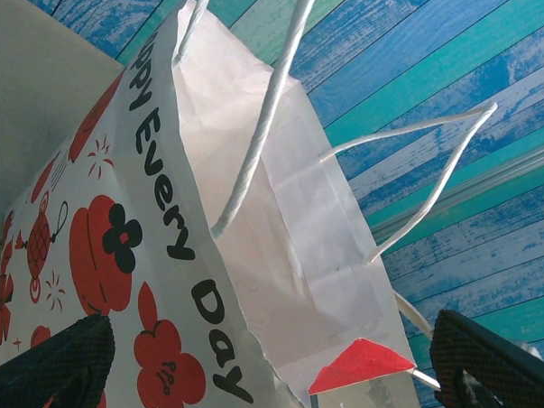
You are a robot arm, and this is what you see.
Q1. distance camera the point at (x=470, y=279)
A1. 0.876 meters

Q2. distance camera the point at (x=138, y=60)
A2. 0.166 meters

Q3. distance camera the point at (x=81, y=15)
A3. 0.491 meters

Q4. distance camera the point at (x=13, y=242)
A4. 0.244 meters

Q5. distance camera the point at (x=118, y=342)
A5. 0.156 meters

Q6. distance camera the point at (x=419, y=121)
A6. 0.759 meters

